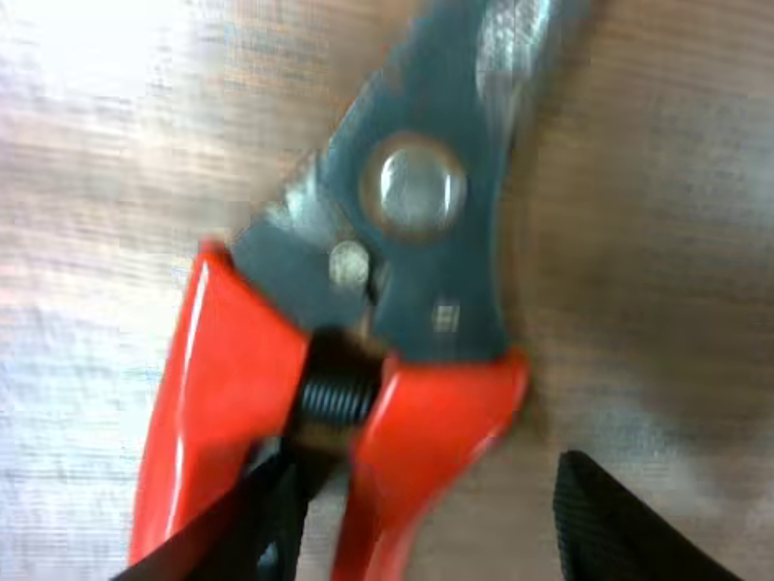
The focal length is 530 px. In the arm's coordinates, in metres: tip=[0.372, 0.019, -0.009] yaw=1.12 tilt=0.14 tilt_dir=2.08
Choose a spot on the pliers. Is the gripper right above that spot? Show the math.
Pliers: at (408, 172)
Where the gripper would land: (430, 476)
Gap right in the image ≈ -0.004 m
Gap up in the image ≈ 0.054 m
Image right, in the arm's axes = (cos(yaw), sin(yaw)) = (cos(1.12), sin(1.12)) = (0.436, 0.900)
Image up, in the arm's axes = (-sin(yaw), cos(yaw)) = (-0.900, 0.436)
Move = gap right × image right + gap up × image up = -0.004 × (0.436, 0.900) + 0.054 × (-0.900, 0.436) = (-0.050, 0.020) m
New position = tip + move = (0.372, 0.019) + (-0.050, 0.020) = (0.322, 0.039) m
Length of the move = √((-0.050)² + 0.020²) = 0.054 m
Lined up (within 0.02 m)? 0.054 ≥ 0.02, so no
